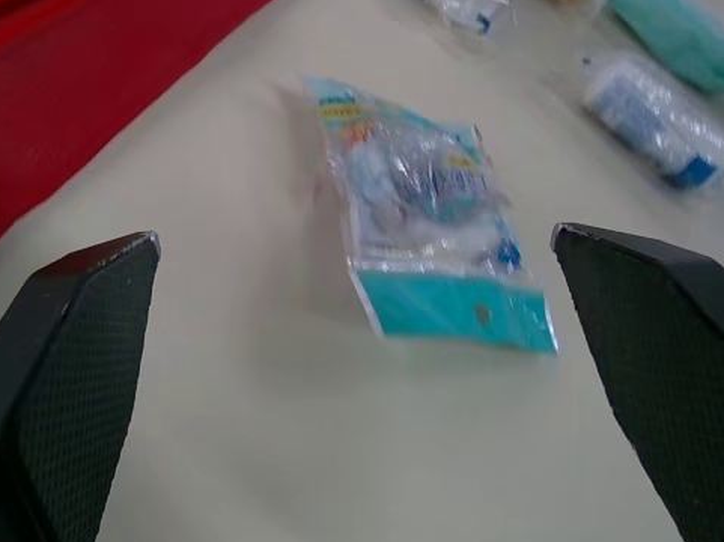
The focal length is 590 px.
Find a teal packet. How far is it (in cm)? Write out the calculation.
Location: (679, 32)
Edge pixels: (662, 63), (703, 9)
Apparent size = √((703 − 662)² + (63 − 9)²) = 68 px
Actual size ≈ 3.5 cm
Distance from the camera = focal length × actual size / apparent size = 590 × 3.5 / 68 = 30.4 cm
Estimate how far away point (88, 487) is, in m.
0.07
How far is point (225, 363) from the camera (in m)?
0.13
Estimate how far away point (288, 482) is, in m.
0.12
